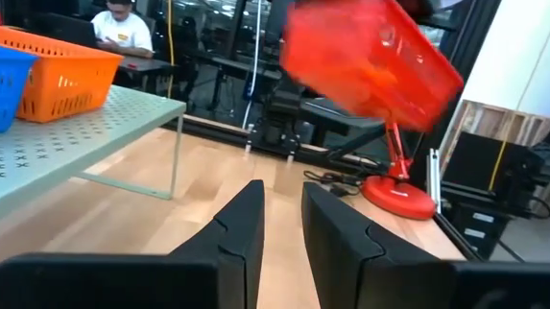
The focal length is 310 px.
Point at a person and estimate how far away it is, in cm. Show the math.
Position in the image: (124, 21)
Opposite edges: (97, 41), (140, 17)
Apparent span = √((140 − 97)² + (41 − 17)²) = 49 px
Physical span ≈ 40.3 cm
Depth = focal length × physical span / apparent span = 310 × 40.3 / 49 = 255.0 cm
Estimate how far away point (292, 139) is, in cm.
86.3
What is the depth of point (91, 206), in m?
0.414
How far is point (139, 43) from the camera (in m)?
2.608
